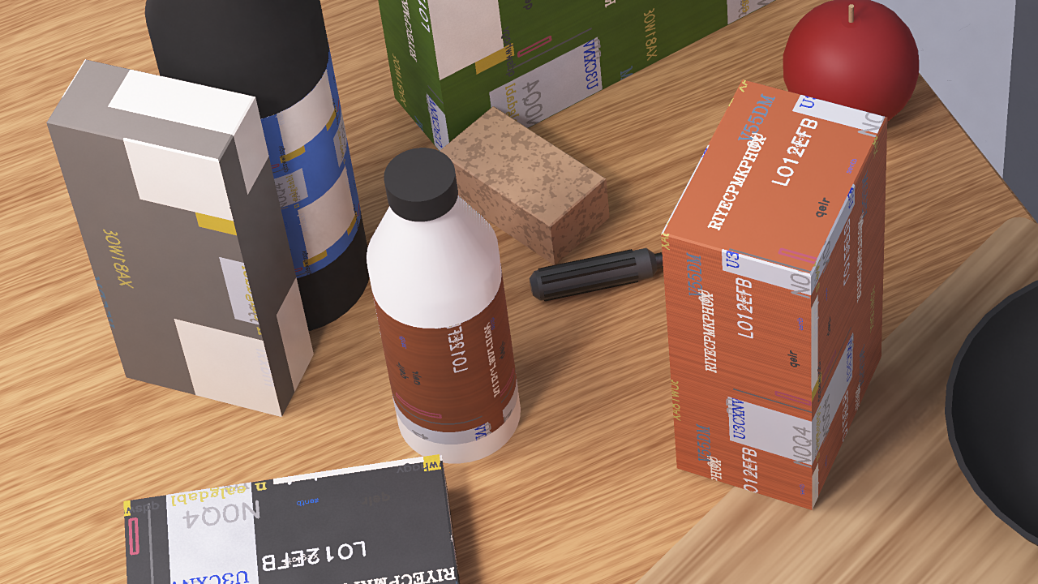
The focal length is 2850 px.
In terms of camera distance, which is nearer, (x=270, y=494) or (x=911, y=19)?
(x=270, y=494)

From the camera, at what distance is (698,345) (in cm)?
120.8

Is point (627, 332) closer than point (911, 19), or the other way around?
point (627, 332)

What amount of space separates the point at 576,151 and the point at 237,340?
222mm

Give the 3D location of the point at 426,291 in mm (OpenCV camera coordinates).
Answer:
(-39, 0, 1209)

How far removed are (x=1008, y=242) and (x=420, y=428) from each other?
298mm

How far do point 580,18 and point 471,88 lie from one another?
64 mm

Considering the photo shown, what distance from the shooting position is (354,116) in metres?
1.44

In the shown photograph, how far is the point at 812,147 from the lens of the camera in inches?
46.53

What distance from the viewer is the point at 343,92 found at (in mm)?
1454

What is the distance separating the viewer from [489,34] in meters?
1.36

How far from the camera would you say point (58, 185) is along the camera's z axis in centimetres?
143.1

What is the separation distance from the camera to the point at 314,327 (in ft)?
4.45

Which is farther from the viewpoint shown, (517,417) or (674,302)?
(517,417)

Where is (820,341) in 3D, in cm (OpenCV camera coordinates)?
(12.6, 2.0, 118.8)

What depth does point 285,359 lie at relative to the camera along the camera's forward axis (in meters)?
1.31

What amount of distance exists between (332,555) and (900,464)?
0.26 metres
